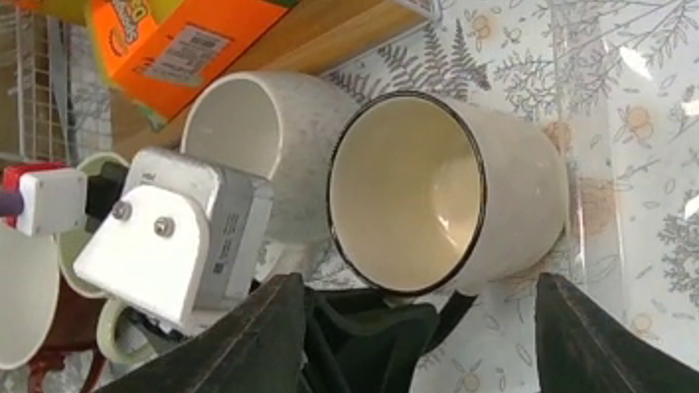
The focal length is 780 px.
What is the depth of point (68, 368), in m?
0.599
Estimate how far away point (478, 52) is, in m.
0.430
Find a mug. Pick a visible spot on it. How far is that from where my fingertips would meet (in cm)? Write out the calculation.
Where the fingertips would meet: at (418, 290), depth ≈ 14.9 cm
Mug: at (449, 192), depth ≈ 37.6 cm
Ahead = object depth - fingertip depth = 37.6 - 14.9 = 22.7 cm
Right of the fingertips ≈ 1.3 cm
Down from the fingertips ≈ -1.8 cm
Distance = sqrt(ahead^2 + right^2 + down^2) = sqrt(22.7^2 + 1.3^2 + (-1.8)^2) = 22.8 cm
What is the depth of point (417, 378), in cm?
42.6
